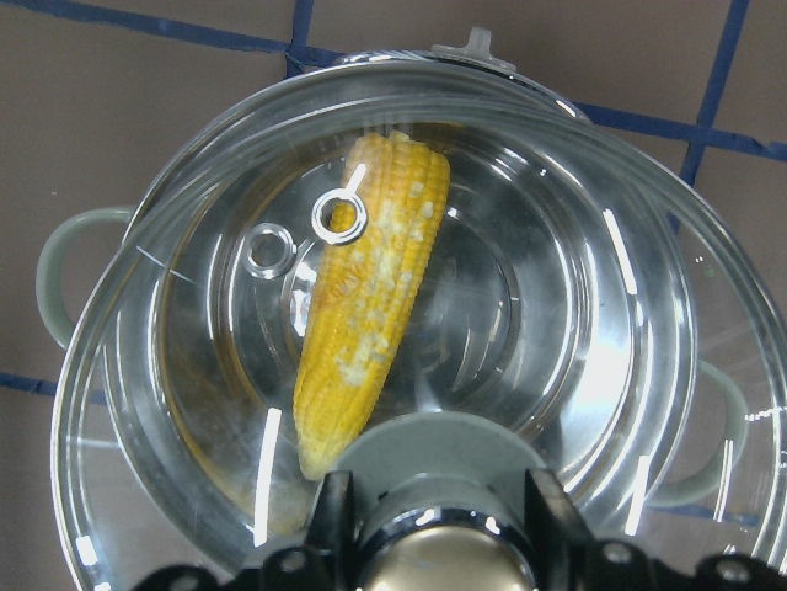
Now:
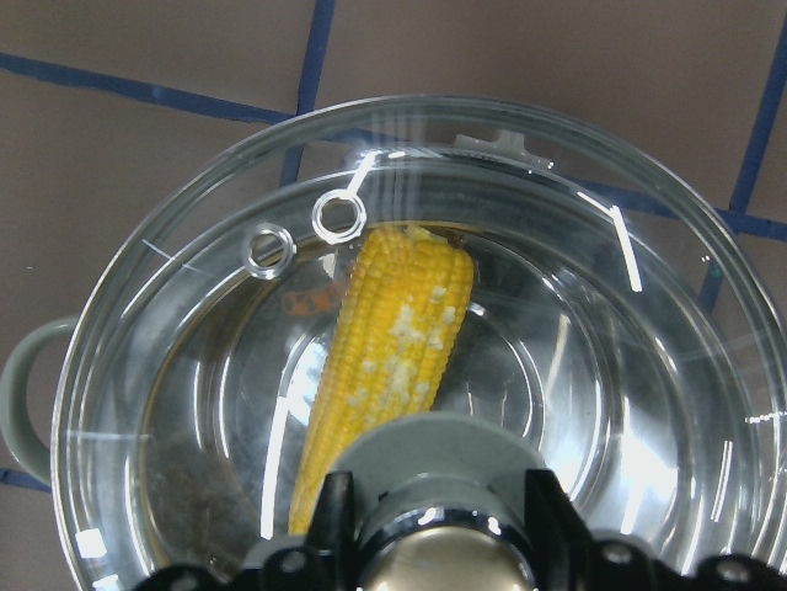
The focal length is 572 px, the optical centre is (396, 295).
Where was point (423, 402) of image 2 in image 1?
[407, 290]
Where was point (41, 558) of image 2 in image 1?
hidden
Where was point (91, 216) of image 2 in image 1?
[107, 143]
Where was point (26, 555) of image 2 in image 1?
hidden
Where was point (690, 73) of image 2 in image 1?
out of view
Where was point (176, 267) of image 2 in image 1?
[183, 161]
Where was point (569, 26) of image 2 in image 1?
out of view
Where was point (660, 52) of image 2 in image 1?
out of view
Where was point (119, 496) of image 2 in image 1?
[141, 361]
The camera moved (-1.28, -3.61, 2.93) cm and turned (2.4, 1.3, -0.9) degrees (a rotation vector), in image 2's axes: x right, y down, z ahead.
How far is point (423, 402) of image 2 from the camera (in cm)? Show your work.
In image 1: (407, 290)
Lens distortion: small
Without the rotation = (407, 290) rotated by (-2.4, -1.3, 0.9) degrees = (394, 314)
Parallax in y = 314 − 402 = -88 px
Pixels from centre = 314 − 295 = 19 px
Depth = (focal length × move down − pixels from centre × move ahead) / parallax = (572 × (-3.61) − 19 × 2.93) / (-88) = (-2064.92 − 55.67) / (-88) = -2120.59 / (-88) = 24.1 cm
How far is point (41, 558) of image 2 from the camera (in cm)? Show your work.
In image 1: hidden, so can't triangulate
Depth by eye ≈ 35.1 cm
